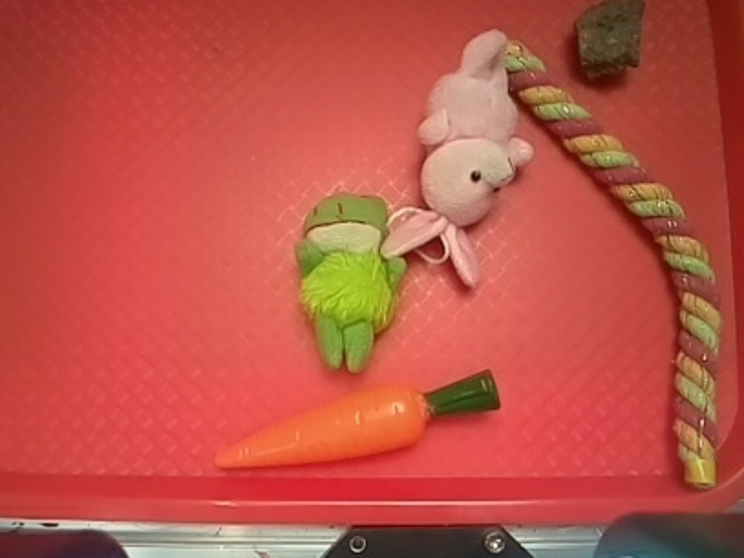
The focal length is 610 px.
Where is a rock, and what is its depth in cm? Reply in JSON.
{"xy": [611, 32], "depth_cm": 27.7}
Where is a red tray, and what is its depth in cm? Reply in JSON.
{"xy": [121, 182], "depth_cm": 28.9}
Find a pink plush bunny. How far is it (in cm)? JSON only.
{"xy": [467, 147], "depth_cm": 26.0}
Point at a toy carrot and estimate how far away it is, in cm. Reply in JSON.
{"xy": [348, 425], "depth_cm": 25.9}
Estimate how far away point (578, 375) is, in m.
0.275
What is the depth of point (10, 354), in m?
0.284
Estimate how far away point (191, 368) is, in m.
0.281
